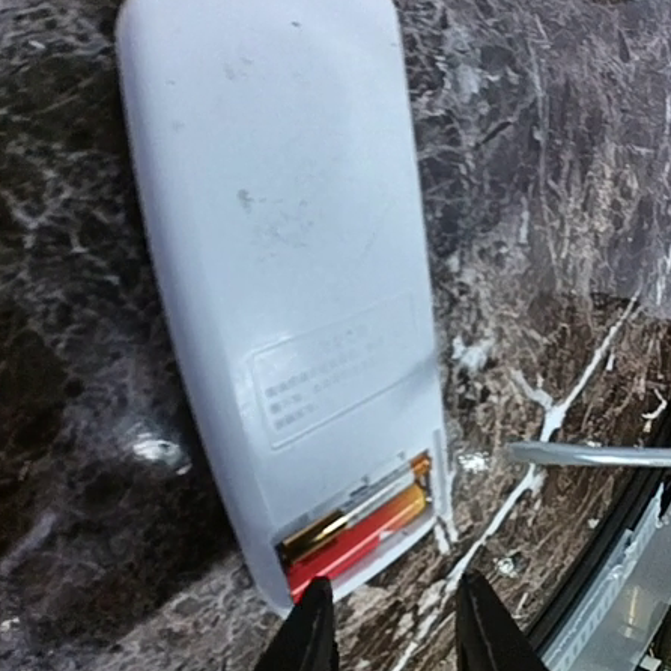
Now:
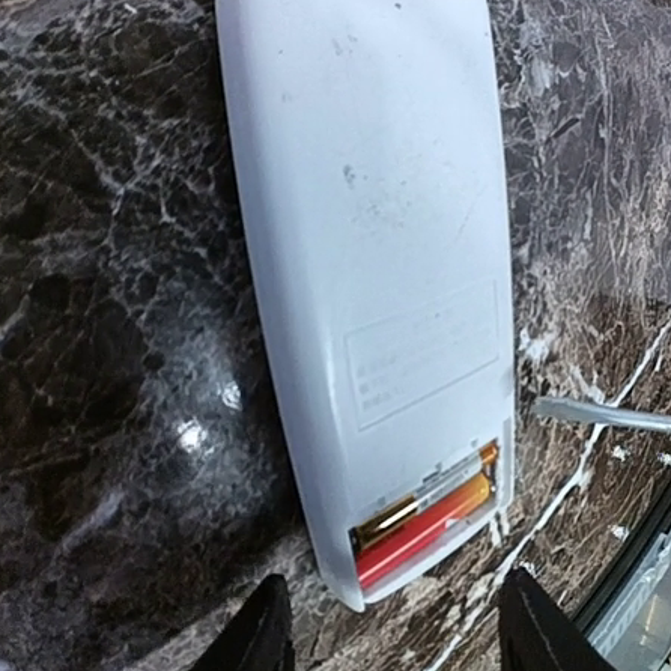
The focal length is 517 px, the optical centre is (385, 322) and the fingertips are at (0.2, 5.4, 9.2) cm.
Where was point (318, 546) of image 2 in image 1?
[249, 562]
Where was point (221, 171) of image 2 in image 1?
[130, 200]
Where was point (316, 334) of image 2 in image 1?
[221, 357]
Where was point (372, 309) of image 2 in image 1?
[279, 330]
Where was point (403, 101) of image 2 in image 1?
[303, 121]
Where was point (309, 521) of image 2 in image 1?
[238, 537]
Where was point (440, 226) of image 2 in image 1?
[345, 243]
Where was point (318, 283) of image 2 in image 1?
[220, 308]
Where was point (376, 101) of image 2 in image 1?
[274, 124]
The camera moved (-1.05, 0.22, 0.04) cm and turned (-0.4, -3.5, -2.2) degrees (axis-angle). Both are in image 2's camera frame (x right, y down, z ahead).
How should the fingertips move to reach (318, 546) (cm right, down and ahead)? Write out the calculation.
In image 1: (249, 562)
Lens distortion: too large to triangulate
Depth ≈ 9.9 cm
Right of the camera ≈ -1.4 cm
Down from the camera ≈ 4.6 cm
From the fingertips = (right, down, depth) − fingertips = (-1.4, 4.6, 9.9) − (0.2, 5.4, 9.2) = (-1.6, -0.8, 0.7) cm
Between the fingers? maybe
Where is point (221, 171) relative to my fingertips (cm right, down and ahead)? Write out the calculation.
In image 1: (130, 200)
Lens distortion: too large to triangulate
Depth ≈ 8.1 cm
Right of the camera ≈ -2.7 cm
Down from the camera ≈ -2.5 cm
From the fingertips = (right, down, depth) − fingertips = (-2.7, -2.5, 8.1) − (0.2, 5.4, 9.2) = (-2.9, -7.9, -1.1) cm
Between the fingers? no
